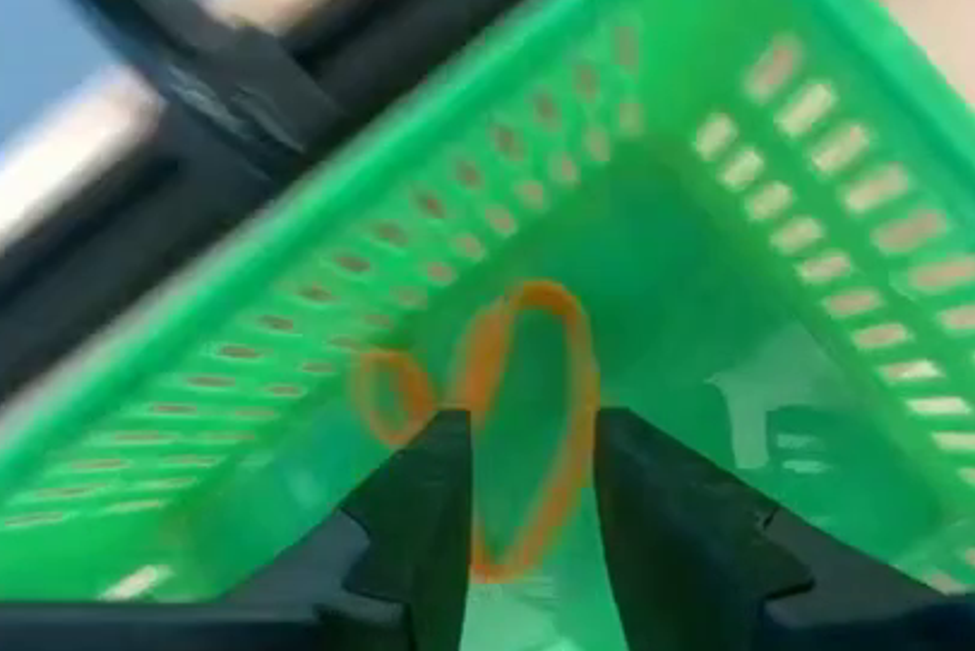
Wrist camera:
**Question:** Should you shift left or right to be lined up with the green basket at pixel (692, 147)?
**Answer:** For the green basket at pixel (692, 147), it's right.

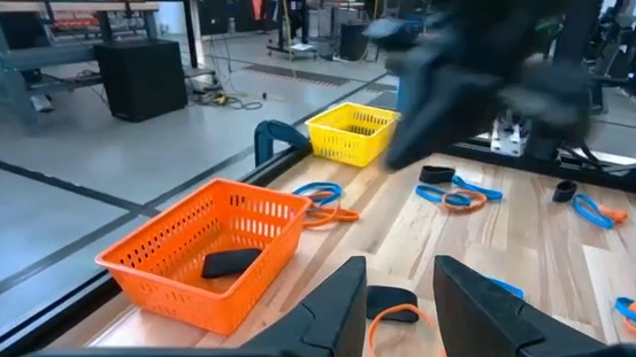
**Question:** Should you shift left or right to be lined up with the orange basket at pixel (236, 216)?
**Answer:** For the orange basket at pixel (236, 216), it's left.

